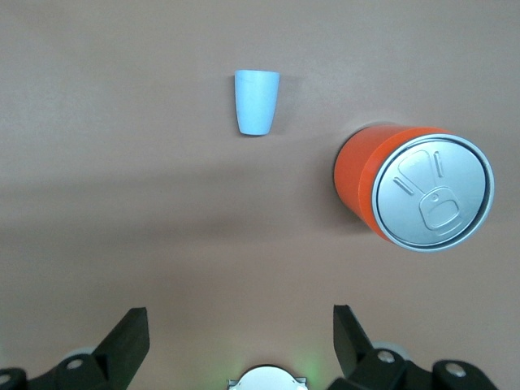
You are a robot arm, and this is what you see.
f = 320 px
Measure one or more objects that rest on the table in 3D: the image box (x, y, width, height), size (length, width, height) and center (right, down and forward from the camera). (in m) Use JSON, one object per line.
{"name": "orange can", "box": [334, 124, 160, 128], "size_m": [0.173, 0.156, 0.208], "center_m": [0.225, -0.026, 0.511]}
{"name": "light blue cup", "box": [235, 70, 45, 66], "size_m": [0.108, 0.071, 0.064], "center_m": [-0.005, -0.162, 0.560]}

